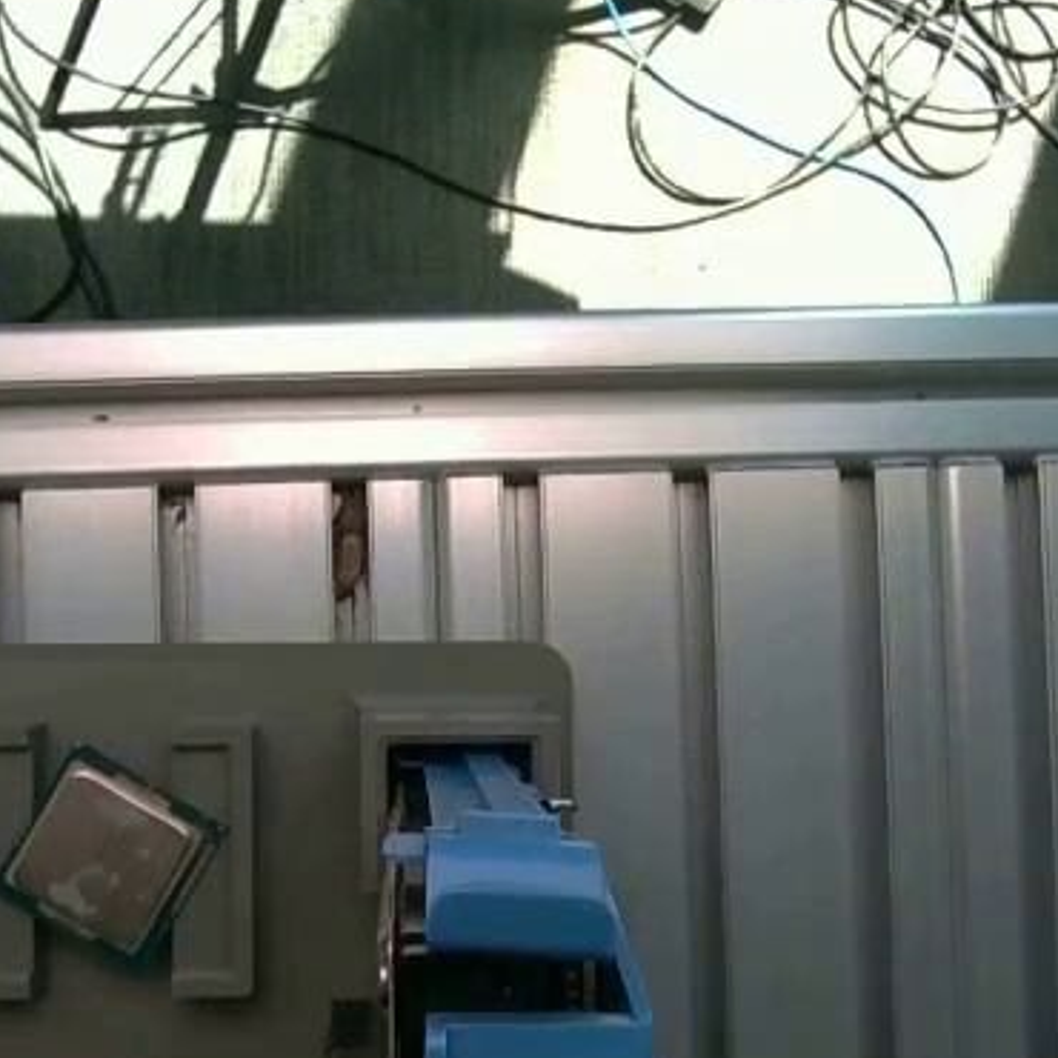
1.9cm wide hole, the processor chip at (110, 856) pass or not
nope
